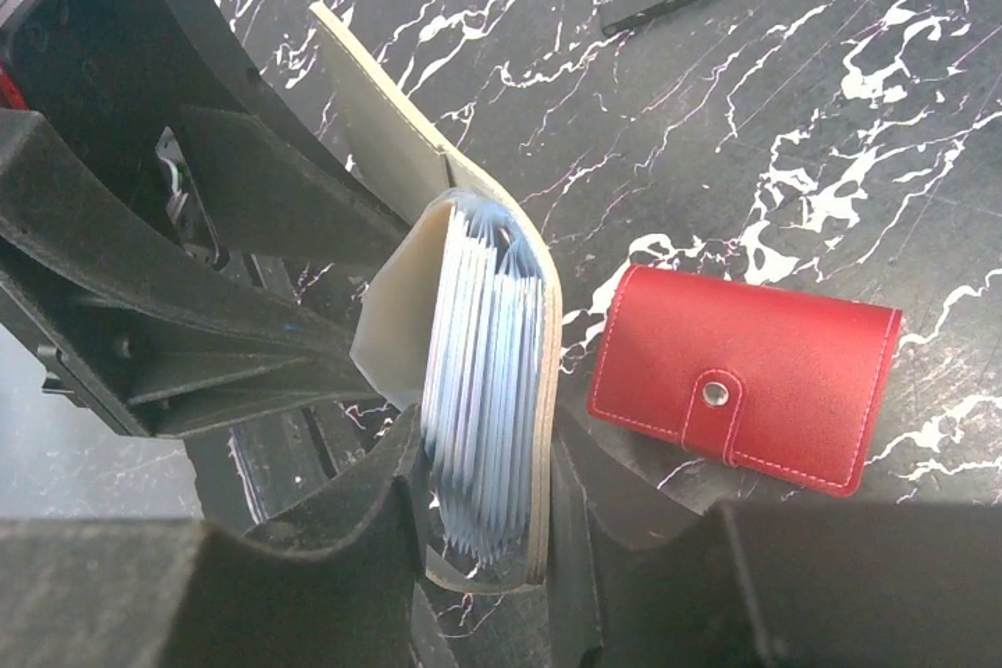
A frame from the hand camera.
How far does the red leather wallet extend at its longest? No need to be exact.
=> Approximately 10 centimetres.
Am I right that the red leather wallet is wider than 16 centimetres? Answer yes or no.
=> No.
